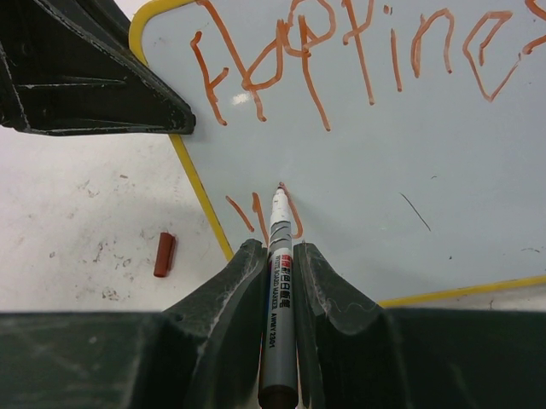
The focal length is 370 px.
(1) distance from camera to point column 421, row 168?
Solution: Looks like 19.7 cm.
(2) When you look at this photo, can you tell me which of the two, point column 169, row 125 or point column 2, row 204, is positioned farther away from the camera that took it?
Solution: Point column 2, row 204 is further away.
(3) Point column 37, row 142 — depth?
Solution: The depth is 51.8 cm.
(4) closer one? point column 294, row 62 / point column 241, row 388
Solution: Point column 241, row 388 is closer.
(5) Estimate how far from the lens point column 319, row 42 is.
Solution: I'd say 17.0 cm.
(6) How far does point column 2, row 204 sit from point column 319, row 42?
Solution: That's roughly 47.5 cm.
(7) Roughly how far is point column 421, row 168 from point column 37, row 142 in the actual scene?
Solution: About 52.1 cm apart.
